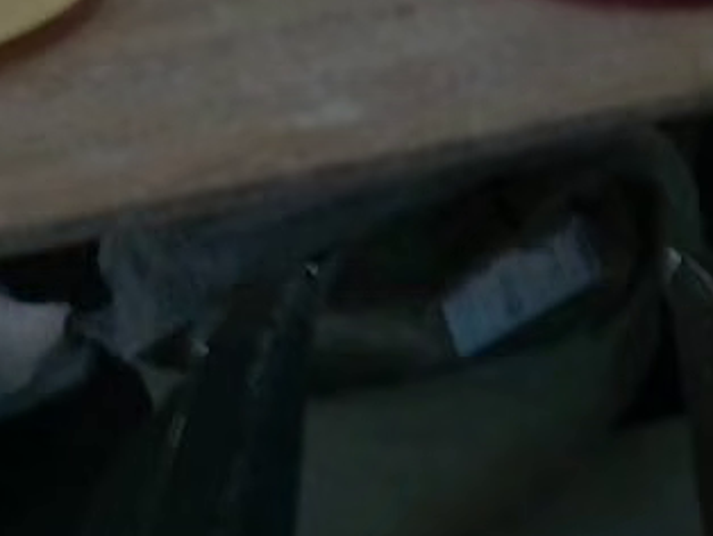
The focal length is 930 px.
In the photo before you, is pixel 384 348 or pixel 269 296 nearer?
pixel 269 296

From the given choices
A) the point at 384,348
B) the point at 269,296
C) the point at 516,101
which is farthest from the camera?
the point at 384,348

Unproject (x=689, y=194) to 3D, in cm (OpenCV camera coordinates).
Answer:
(27.7, -6.1, 74.6)

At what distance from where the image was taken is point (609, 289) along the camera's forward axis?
0.730m

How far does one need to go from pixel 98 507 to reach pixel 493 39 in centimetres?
34.3

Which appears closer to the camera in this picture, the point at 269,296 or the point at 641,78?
the point at 269,296

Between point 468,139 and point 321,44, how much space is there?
0.100 metres

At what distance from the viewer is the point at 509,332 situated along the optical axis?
2.362 ft

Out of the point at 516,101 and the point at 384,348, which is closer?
the point at 516,101

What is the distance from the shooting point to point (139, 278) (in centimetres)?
73.8

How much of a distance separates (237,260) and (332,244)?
7.2cm

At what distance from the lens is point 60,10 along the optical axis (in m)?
0.425

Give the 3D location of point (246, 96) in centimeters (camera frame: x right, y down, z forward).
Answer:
(-4.4, -6.9, 36.8)

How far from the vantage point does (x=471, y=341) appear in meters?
0.712

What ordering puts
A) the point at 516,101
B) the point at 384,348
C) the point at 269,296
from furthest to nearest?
the point at 384,348 > the point at 516,101 > the point at 269,296

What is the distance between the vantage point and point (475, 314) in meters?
0.705

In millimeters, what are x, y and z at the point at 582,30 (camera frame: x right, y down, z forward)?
(99, -104, 389)

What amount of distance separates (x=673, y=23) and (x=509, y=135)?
11.2 cm

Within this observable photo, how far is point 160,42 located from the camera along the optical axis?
412mm

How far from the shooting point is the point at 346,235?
69.3 centimetres

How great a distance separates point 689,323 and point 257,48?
1.069ft

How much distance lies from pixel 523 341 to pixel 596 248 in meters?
0.093

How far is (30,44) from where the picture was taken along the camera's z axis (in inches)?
16.53
